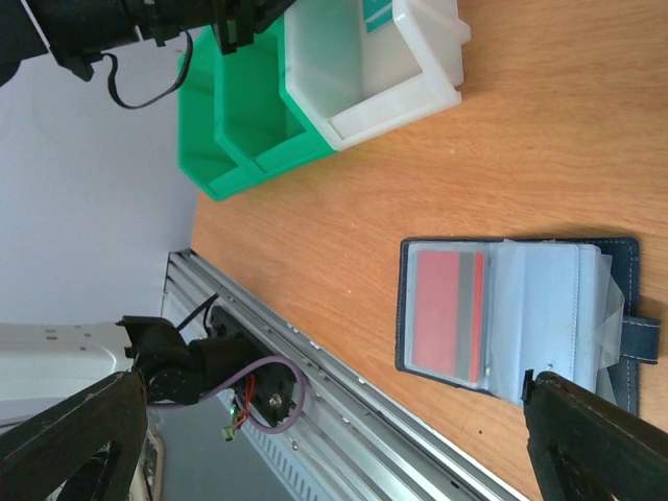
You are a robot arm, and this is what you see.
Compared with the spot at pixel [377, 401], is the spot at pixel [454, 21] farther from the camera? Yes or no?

No

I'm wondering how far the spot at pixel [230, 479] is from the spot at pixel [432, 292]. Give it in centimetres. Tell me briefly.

Just about 41.3 centimeters.

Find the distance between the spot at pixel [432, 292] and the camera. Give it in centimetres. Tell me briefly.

29.5 centimeters.

